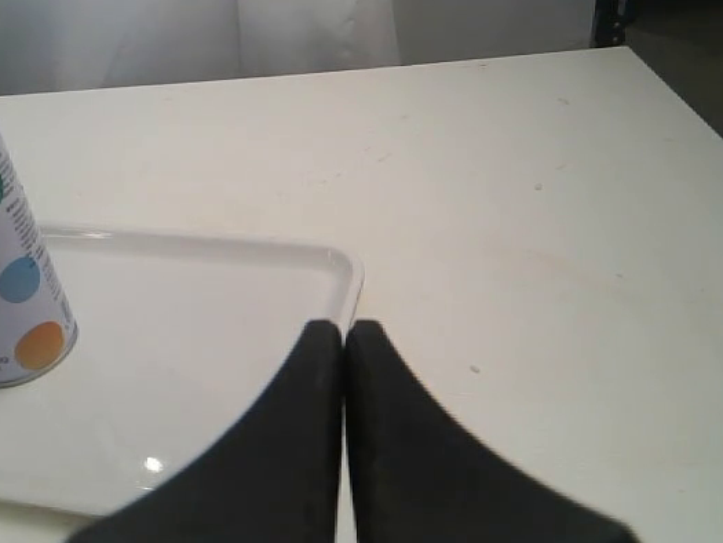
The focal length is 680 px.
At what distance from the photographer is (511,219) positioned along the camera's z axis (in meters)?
0.47

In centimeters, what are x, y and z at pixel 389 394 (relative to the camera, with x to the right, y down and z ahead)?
(0.4, 1.6, 9.0)

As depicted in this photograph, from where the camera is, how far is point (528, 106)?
1.984 ft

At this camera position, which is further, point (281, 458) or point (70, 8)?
point (70, 8)

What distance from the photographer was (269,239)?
0.44 metres

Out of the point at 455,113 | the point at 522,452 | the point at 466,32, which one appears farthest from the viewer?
the point at 466,32

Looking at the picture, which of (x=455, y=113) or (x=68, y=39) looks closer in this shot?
(x=455, y=113)

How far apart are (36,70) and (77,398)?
22.31 inches

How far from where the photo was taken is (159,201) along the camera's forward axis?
498 mm

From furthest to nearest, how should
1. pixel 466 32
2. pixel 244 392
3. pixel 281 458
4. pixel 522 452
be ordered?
pixel 466 32, pixel 244 392, pixel 522 452, pixel 281 458

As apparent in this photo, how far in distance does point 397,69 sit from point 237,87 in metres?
0.16

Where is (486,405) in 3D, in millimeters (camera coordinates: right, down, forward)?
(61, 65, 343)

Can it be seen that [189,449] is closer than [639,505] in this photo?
No

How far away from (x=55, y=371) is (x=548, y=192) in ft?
1.13

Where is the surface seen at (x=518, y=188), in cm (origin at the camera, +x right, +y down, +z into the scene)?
(11.5, -6.1, 49.9)

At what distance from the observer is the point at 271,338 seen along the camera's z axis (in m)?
0.38

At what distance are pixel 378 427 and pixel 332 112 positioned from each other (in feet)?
1.82

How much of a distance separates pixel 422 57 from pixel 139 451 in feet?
2.15

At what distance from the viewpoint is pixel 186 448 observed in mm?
325

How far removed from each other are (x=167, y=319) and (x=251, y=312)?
4.9 cm

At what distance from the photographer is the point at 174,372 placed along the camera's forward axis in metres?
0.36

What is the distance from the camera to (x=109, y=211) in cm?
49.0

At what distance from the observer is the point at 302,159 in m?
0.54
